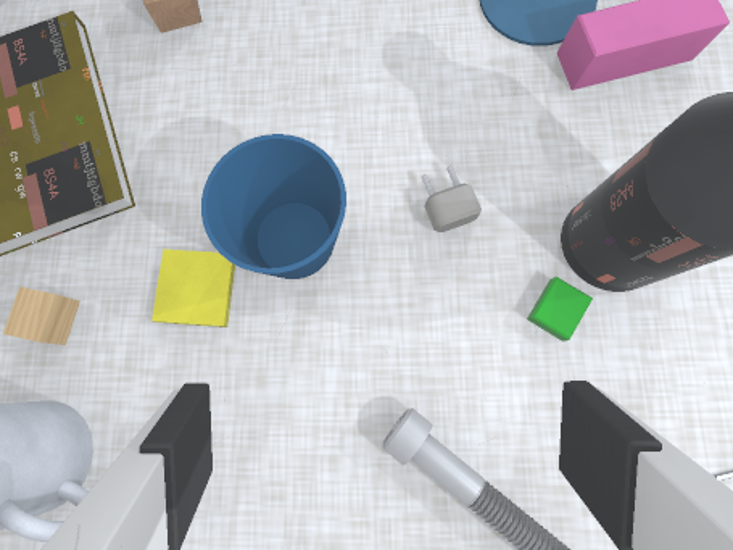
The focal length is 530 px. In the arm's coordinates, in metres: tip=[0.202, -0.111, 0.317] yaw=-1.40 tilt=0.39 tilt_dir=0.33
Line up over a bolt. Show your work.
Bolt: at (464, 483)
Where the gripper would land: (377, 395)
Gap right in the picture ≈ 0.049 m
Gap up in the picture ≈ -0.049 m
Picture right, in the arm's axes = (cos(yaw), sin(yaw)) = (cos(-1.40), sin(-1.40)) = (0.170, -0.985)
Picture up, in the arm's axes = (-sin(yaw), cos(yaw)) = (0.985, 0.170)
Move = gap right × picture right + gap up × picture up = 0.049 × (0.170, -0.985) + (-0.049) × (0.985, 0.170) = (-0.040, -0.057) m
New position = tip + move = (0.202, -0.111) + (-0.040, -0.057) = (0.162, -0.168) m
Distance to move = √((-0.040)² + (-0.057)²) = 0.070 m
Lined up before the move (within 0.02 m)? 0.070 ≥ 0.02, so no
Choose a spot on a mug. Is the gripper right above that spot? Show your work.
Mug: at (16, 470)
Where the gripper would land: (377, 395)
Gap right in the picture ≈ -0.192 m
Gap up in the picture ≈ -0.036 m
Picture right, in the arm's axes = (cos(yaw), sin(yaw)) = (cos(-1.40), sin(-1.40)) = (0.170, -0.985)
Picture up, in the arm's axes = (-sin(yaw), cos(yaw)) = (0.985, 0.170)
Move = gap right × picture right + gap up × picture up = -0.192 × (0.170, -0.985) + (-0.036) × (0.985, 0.170) = (-0.068, 0.183) m
New position = tip + move = (0.202, -0.111) + (-0.068, 0.183) = (0.134, 0.072) m
Distance to move = √((-0.068)² + 0.183²) = 0.195 m
Lined up (within 0.02 m)? 0.195 ≥ 0.02, so no
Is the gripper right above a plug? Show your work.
Plug: at (451, 204)
Where the gripper would land: (377, 395)
Gap right in the picture ≈ 0.053 m
Gap up in the picture ≈ 0.123 m
Picture right, in the arm's axes = (cos(yaw), sin(yaw)) = (cos(-1.40), sin(-1.40)) = (0.170, -0.985)
Picture up, in the arm's axes = (-sin(yaw), cos(yaw)) = (0.985, 0.170)
Move = gap right × picture right + gap up × picture up = 0.053 × (0.170, -0.985) + 0.123 × (0.985, 0.170) = (0.130, -0.031) m
New position = tip + move = (0.202, -0.111) + (0.130, -0.031) = (0.332, -0.142) m
Distance to move = √(0.130² + (-0.031)²) = 0.134 m
Lined up (within 0.02 m)? 0.134 ≥ 0.02, so no
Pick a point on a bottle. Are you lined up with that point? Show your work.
Bottle: at (667, 202)
Where the gripper would land: (377, 395)
Gap right in the picture ≈ 0.133 m
Gap up in the picture ≈ 0.087 m
Picture right, in the arm's axes = (cos(yaw), sin(yaw)) = (cos(-1.40), sin(-1.40)) = (0.170, -0.985)
Picture up, in the arm's axes = (-sin(yaw), cos(yaw)) = (0.985, 0.170)
Move = gap right × picture right + gap up × picture up = 0.133 × (0.170, -0.985) + 0.087 × (0.985, 0.170) = (0.108, -0.116) m
New position = tip + move = (0.202, -0.111) + (0.108, -0.116) = (0.310, -0.227) m
Distance to move = √(0.108² + (-0.116)²) = 0.158 m
Lined up (within 0.02 m)? 0.158 ≥ 0.02, so no
